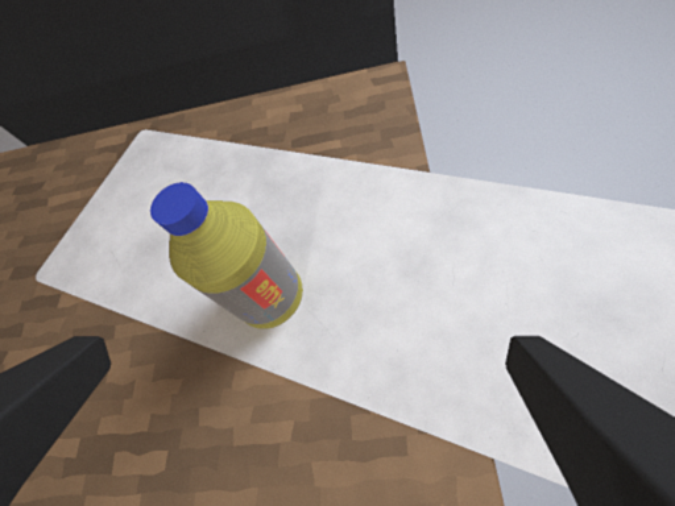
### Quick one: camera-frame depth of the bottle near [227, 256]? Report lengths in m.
0.24 m

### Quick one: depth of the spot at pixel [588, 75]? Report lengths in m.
1.37 m

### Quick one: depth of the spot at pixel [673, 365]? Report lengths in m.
0.26 m

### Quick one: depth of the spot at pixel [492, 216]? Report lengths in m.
0.34 m

